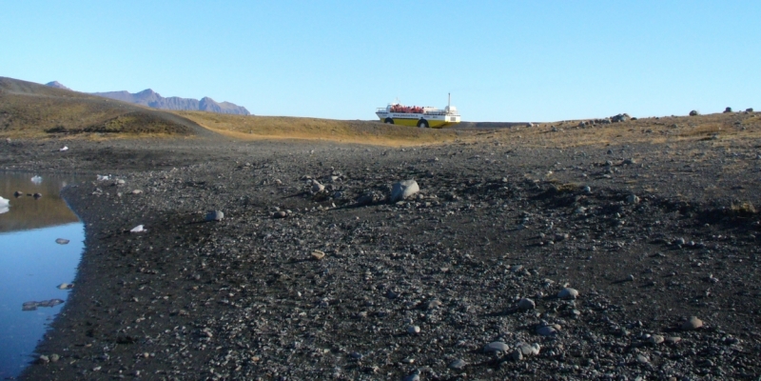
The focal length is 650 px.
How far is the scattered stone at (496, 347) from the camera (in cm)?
555.5
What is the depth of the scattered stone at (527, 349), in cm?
546.9
